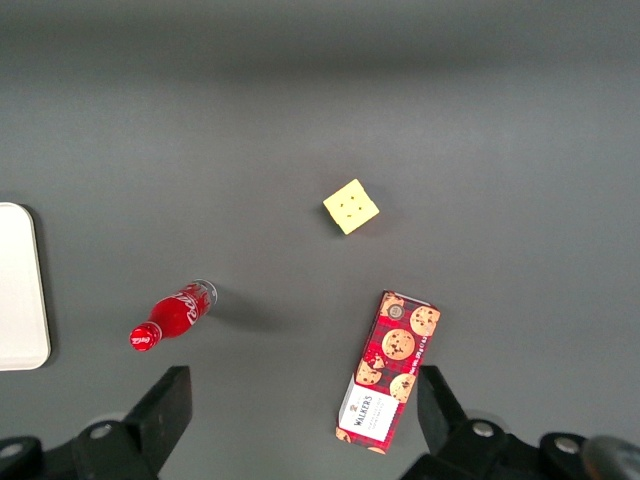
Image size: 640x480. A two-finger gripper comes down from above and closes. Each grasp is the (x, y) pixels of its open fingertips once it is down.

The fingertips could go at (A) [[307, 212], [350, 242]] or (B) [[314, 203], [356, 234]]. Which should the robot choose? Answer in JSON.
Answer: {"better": "B", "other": "slips"}

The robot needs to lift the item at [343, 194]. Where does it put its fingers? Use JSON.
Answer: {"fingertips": [[327, 221], [371, 191]]}

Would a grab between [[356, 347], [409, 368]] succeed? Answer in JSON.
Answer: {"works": true}

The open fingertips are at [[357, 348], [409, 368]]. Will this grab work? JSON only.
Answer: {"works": true}

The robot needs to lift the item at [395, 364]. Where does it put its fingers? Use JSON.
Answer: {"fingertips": [[354, 355], [409, 370]]}

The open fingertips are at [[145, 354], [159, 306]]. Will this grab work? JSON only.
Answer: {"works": true}

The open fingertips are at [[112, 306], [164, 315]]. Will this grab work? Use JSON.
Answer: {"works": false, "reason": "slips"}

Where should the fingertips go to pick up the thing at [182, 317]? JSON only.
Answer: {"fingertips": [[136, 304], [172, 354]]}

